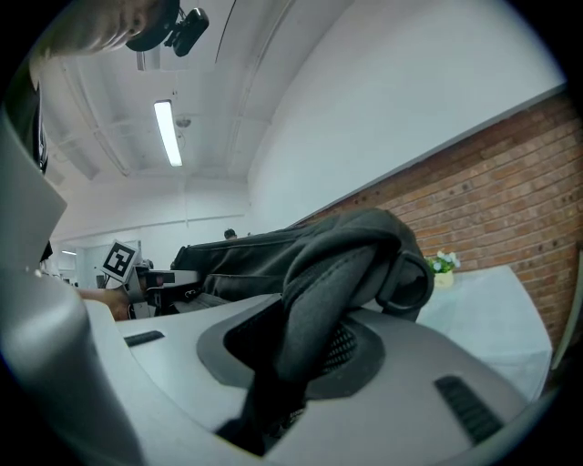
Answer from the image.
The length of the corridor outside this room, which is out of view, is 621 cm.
Question: Pixel (248,220) closer than the point seen at (320,300)? Answer yes or no.
Answer: No.

Question: From where the camera stands, is pixel (205,187) or pixel (227,124) closer?
Answer: Pixel (227,124).

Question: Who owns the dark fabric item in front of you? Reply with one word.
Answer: Unknown

Question: Between pixel (309,261) and pixel (398,215), what's closest to the camera?
Answer: Pixel (309,261).

Question: What's the distance from my viewpoint to pixel (259,133)? I need it in cm. Spell it out.
Answer: One hundred ninety centimetres.

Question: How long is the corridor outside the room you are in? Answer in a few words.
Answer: 621 cm

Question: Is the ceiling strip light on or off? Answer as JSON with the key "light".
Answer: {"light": "on"}

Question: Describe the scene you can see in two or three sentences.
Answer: A dark fabric item with straps or folds lies draped close to the camera, above a pale grey surface. Behind it is an indoor room with high white walls, a brick section on the right and a lit strip light on the ceiling. A small pot of flowers sits on a white surface to the right, and a black-and-white square tag is visible on the left.

